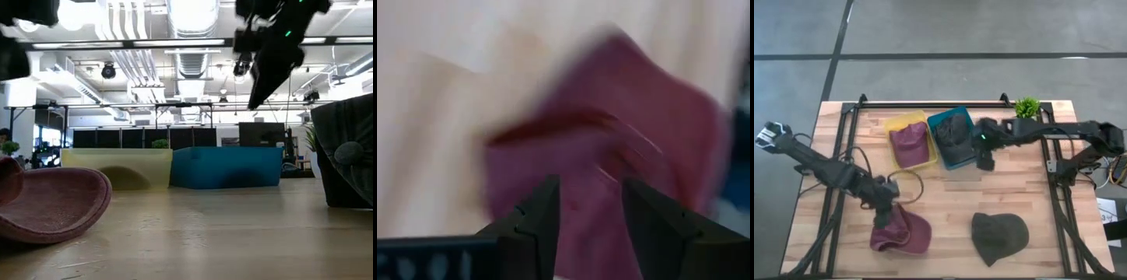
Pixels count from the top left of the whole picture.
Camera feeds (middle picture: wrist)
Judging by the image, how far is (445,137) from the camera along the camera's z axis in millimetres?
197

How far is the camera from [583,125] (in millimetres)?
227

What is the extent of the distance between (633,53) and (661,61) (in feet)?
0.12

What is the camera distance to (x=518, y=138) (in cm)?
21.1

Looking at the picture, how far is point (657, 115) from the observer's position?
0.25 meters

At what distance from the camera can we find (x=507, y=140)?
210 millimetres

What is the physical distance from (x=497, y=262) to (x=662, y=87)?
0.844 ft

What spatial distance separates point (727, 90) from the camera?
0.976ft

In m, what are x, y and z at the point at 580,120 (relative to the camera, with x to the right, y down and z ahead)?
(0.015, -0.018, 0.227)

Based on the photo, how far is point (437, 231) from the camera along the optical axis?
198 mm

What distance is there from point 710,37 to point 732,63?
4.6cm

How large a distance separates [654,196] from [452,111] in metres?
0.17

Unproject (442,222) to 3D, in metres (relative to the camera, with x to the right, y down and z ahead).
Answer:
(-0.095, 0.065, 0.200)

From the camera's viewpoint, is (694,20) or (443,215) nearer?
(443,215)

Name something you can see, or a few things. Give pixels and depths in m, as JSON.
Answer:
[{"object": "maroon hat", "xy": [632, 171], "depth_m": 0.240}]

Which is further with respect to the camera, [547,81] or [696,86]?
[696,86]

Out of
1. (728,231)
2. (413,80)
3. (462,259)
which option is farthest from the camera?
(413,80)

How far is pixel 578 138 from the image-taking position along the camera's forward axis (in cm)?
22.3
